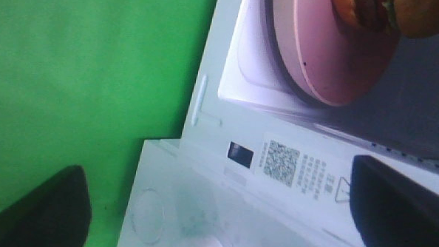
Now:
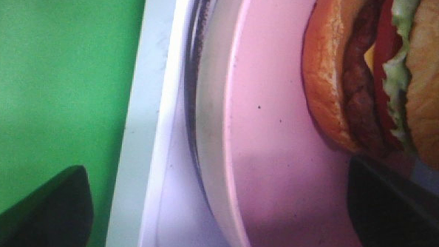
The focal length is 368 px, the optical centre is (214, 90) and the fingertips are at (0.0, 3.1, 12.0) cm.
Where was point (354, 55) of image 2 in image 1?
out of view
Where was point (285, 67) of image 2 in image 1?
out of view
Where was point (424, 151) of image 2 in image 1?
[400, 16]
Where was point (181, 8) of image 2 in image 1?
out of view
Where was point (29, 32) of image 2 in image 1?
out of view
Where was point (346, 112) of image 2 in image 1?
out of view
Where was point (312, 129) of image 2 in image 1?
[331, 13]
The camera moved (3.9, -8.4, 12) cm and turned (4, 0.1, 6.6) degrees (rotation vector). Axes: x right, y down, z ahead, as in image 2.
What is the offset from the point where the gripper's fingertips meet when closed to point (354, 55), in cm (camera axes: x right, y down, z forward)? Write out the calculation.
Match in image 1: out of view, so can't triangulate
Depth by eye ≈ 18.8 cm
Right of the camera = (x − centre x) × depth ÷ focal length = (354 − 214) × 18.8 ÷ 368 = 7.2 cm
Down from the camera = (y − centre y) × depth ÷ focal length = (55 − 90) × 18.8 ÷ 368 = -1.8 cm
Offset = (right, down, depth) − fingertips = (7.2, -1.8, 18.8) − (0.0, 3.1, 12.0) = (7.2, -4.9, 6.8) cm
Between the fingers? no
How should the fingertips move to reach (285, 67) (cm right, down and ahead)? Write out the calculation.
Match in image 1: out of view, so can't triangulate
Depth by eye ≈ 20.3 cm
Right of the camera = (x − centre x) × depth ÷ focal length = (285 − 214) × 20.3 ÷ 368 = 3.9 cm
Down from the camera = (y − centre y) × depth ÷ focal length = (67 − 90) × 20.3 ÷ 368 = -1.3 cm
Offset = (right, down, depth) − fingertips = (3.9, -1.3, 20.3) − (0.0, 3.1, 12.0) = (3.9, -4.4, 8.3) cm
Between the fingers? no
